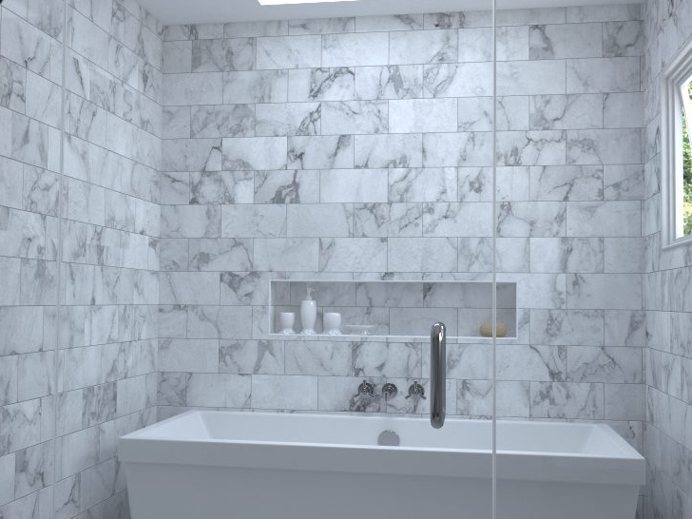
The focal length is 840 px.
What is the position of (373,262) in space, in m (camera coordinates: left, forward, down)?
(-0.19, 5.82, 0.02)

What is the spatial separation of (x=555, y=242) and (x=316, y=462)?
241 cm

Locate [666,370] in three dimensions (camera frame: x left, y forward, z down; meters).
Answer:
(-1.97, 5.21, 0.68)

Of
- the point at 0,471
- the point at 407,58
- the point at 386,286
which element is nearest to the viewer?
the point at 0,471

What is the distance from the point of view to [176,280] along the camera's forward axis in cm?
588

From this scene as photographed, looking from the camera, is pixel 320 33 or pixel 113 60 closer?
pixel 113 60

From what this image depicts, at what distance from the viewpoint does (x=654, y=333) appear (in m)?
5.48

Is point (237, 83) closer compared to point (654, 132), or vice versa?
point (654, 132)

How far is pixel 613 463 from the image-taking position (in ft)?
15.1

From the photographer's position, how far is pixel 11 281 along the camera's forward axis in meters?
4.82

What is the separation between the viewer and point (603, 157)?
6.09 m

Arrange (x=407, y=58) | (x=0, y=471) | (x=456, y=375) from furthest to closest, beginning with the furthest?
(x=407, y=58) > (x=456, y=375) > (x=0, y=471)

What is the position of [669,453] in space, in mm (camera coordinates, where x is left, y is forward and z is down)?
(-1899, 4987, 1141)

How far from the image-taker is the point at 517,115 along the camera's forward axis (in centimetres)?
623

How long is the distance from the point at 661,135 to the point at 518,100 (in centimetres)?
104

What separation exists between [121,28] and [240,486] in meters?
3.55

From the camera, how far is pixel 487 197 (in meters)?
6.00

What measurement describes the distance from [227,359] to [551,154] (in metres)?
2.73

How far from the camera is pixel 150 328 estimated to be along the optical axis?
568 centimetres

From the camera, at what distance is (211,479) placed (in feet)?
15.0

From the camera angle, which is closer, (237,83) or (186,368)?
(186,368)

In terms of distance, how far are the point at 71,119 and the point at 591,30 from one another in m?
3.86

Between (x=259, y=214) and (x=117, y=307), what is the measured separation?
1.22 meters
